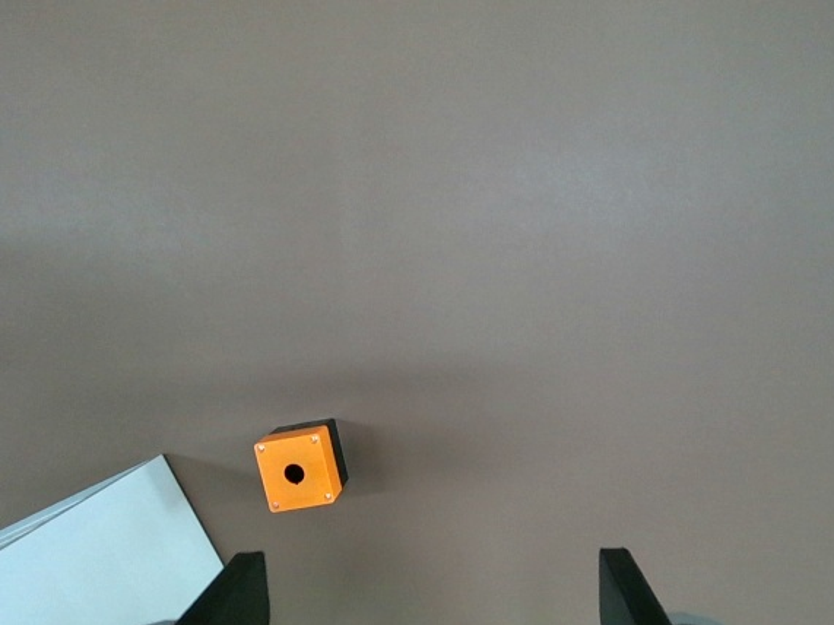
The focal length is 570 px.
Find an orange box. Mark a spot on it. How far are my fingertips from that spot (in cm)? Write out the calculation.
Where the fingertips would meet: pixel (433, 558), depth ~ 16.4 cm
Orange box: pixel (300, 459), depth ~ 59.4 cm
Ahead = object depth - fingertip depth = 59.4 - 16.4 = 43.0 cm
Right of the fingertips ~ -16.9 cm
Down from the fingertips ~ 5.2 cm
Straight-line distance = sqrt(ahead**2 + right**2 + down**2) = sqrt(43.0**2 + (-16.9)**2 + 5.2**2) = 46.5 cm
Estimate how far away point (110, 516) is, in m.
0.54
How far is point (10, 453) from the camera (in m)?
0.67
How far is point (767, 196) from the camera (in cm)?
59.0
